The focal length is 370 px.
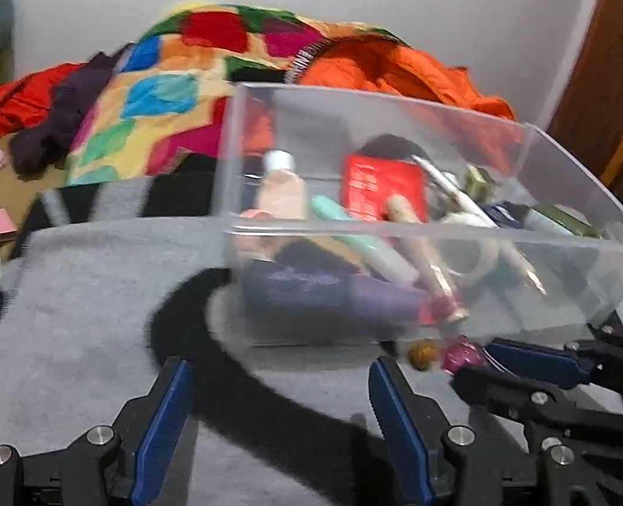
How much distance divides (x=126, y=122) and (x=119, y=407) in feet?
1.592

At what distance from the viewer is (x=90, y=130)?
49.5 cm

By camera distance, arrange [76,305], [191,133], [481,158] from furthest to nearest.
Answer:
[191,133], [481,158], [76,305]

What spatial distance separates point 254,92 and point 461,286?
0.584ft

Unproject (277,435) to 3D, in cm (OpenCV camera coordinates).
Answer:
(-1.3, 7.2, 13.1)

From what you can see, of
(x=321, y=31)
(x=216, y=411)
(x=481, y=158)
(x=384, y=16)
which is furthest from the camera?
(x=384, y=16)

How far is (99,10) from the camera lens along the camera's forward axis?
114.6 cm

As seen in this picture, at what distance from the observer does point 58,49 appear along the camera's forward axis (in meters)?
1.201

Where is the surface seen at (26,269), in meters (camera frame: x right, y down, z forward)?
(-0.170, 0.008, 0.170)

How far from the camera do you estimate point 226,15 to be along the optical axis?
0.679 metres

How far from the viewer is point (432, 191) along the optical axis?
28.4cm

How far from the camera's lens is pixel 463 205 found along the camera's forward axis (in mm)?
228

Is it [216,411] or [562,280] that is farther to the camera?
[562,280]

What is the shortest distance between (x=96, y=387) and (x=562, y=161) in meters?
0.343

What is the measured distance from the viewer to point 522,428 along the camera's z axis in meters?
0.143

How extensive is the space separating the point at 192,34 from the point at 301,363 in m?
0.730

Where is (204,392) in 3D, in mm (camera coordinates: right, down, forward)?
(-44, 58, 139)

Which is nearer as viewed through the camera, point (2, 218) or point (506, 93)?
point (2, 218)

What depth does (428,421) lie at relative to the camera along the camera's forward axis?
7.9 centimetres

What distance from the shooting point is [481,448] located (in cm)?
6.6

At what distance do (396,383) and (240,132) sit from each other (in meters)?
0.133

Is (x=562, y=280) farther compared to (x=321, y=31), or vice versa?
(x=321, y=31)
